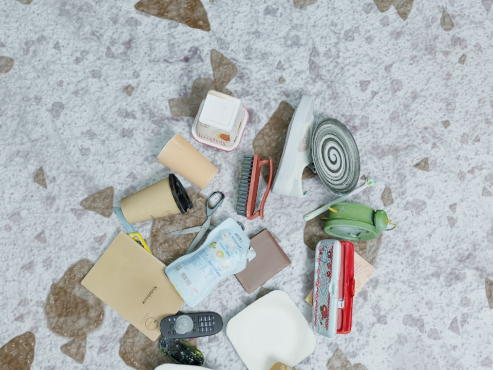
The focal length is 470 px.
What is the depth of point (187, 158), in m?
1.014
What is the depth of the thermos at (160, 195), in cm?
103.1
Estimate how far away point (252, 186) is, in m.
1.027
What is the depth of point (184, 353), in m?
1.002
